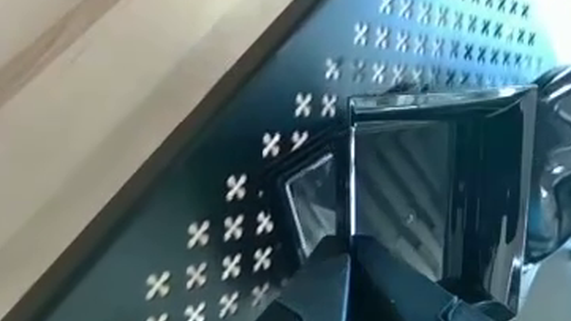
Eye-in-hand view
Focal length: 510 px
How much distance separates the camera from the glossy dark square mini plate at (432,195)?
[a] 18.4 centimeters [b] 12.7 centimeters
b
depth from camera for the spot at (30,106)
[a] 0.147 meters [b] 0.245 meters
b
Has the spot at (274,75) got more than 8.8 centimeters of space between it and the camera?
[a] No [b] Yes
b
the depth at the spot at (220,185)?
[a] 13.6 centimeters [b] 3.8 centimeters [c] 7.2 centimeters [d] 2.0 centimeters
a
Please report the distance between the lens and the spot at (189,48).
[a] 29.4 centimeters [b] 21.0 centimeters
a
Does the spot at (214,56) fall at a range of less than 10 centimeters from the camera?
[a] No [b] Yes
a
